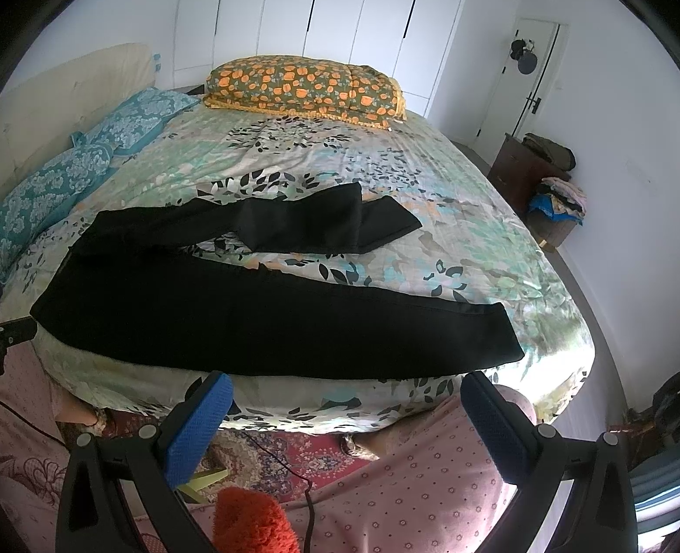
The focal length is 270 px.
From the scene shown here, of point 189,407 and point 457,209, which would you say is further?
point 457,209

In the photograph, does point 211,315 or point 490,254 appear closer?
point 211,315

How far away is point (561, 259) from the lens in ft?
5.187

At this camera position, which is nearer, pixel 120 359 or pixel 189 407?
pixel 189 407

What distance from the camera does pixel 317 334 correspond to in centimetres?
36.9

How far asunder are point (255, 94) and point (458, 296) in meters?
1.161

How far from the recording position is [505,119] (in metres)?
2.148

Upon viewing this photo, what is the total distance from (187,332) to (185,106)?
138.6 cm

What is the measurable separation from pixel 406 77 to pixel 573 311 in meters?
2.322

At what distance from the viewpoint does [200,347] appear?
1.064 feet

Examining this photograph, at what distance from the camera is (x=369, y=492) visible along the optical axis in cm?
18.5

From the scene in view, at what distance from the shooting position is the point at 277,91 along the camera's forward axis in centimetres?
96.2

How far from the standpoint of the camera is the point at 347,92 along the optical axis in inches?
38.34

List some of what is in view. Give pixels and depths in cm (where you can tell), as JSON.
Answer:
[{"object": "small brown dresser", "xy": [515, 169], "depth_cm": 159.6}, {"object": "soft cream headboard", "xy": [57, 95]}, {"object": "orange flower pillow", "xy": [307, 88], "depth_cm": 95.9}, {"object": "room door", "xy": [534, 77]}, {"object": "big bed", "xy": [494, 240], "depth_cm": 63.7}, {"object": "red rug", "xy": [293, 457], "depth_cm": 59.3}]

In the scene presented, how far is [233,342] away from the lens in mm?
339

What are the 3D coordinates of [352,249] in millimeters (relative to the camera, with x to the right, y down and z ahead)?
(22, -49, 490)

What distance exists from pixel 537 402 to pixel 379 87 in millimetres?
1307

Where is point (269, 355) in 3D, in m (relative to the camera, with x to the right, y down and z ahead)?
(-0.095, 0.104, 0.337)
